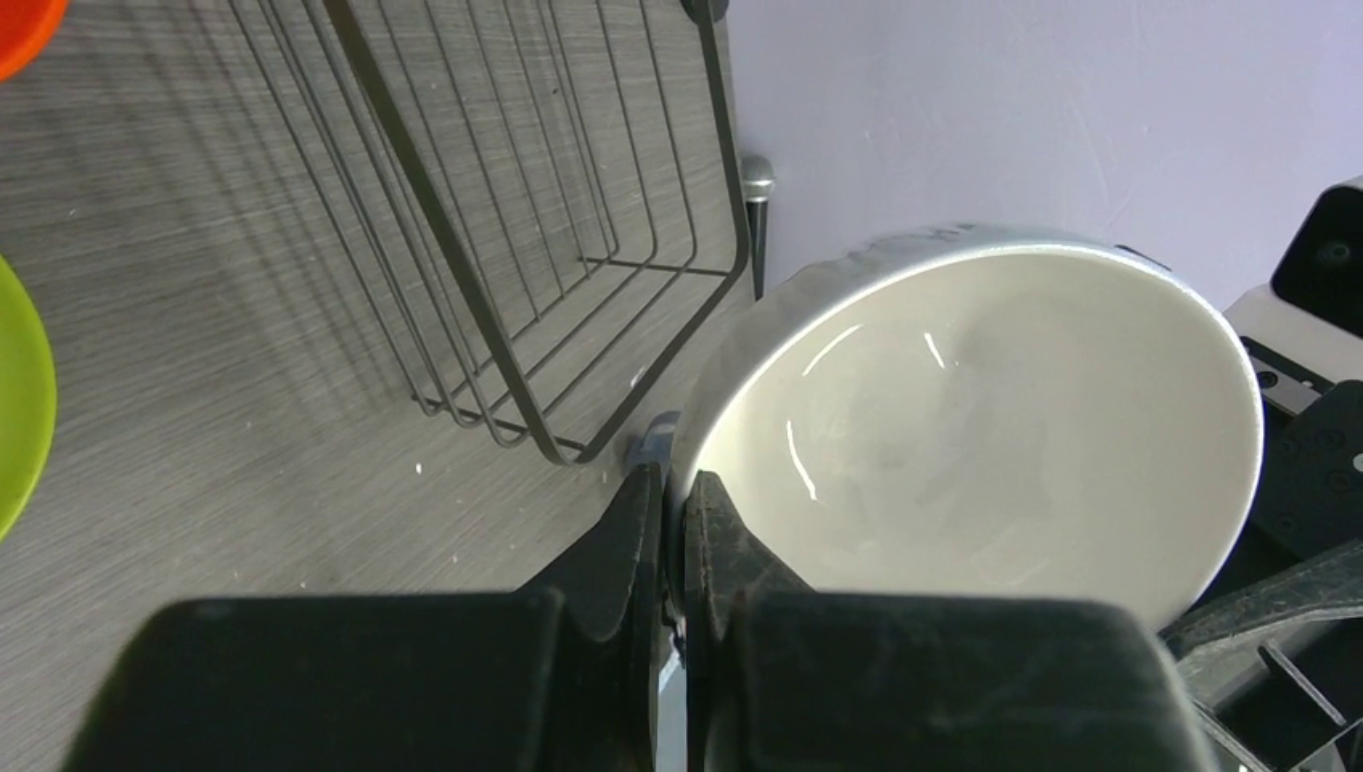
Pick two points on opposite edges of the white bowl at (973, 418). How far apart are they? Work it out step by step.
Physical size ≈ 11.6 cm
Edges: (697, 382), (1261, 448)
Apparent size = √((1261 − 697)² + (448 − 382)²) = 568 px
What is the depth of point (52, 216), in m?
0.23
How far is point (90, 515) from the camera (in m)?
0.24
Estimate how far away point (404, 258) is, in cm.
35.7
